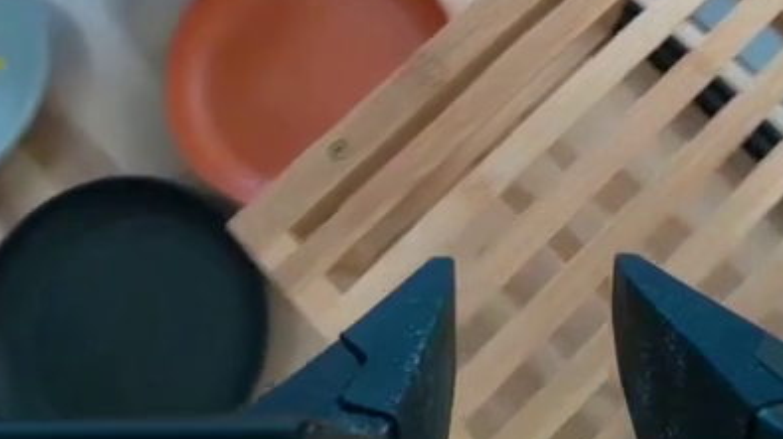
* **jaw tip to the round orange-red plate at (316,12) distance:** 40 cm.
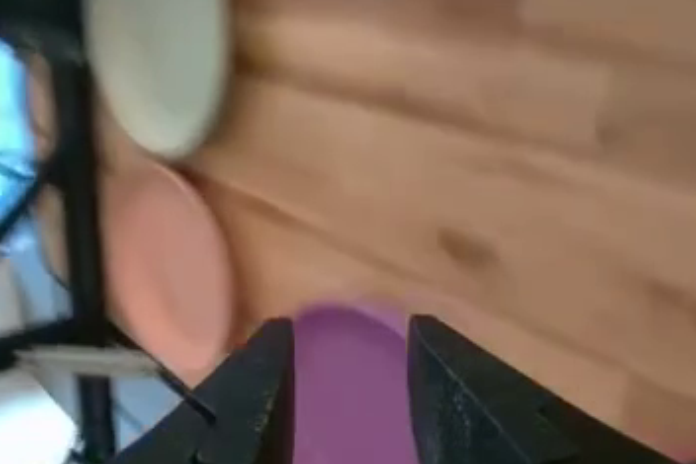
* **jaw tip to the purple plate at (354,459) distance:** 39 cm.
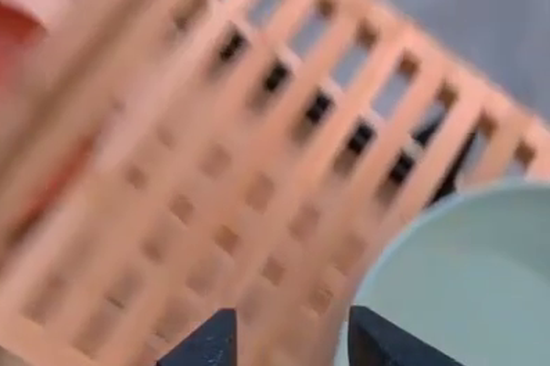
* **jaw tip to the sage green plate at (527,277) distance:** 18 cm.
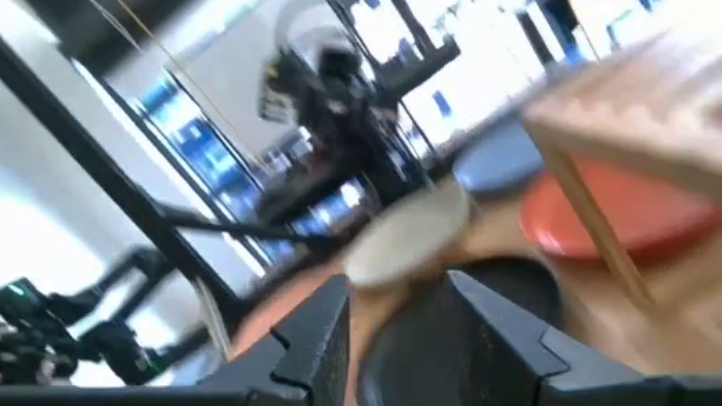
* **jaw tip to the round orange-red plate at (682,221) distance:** 30 cm.
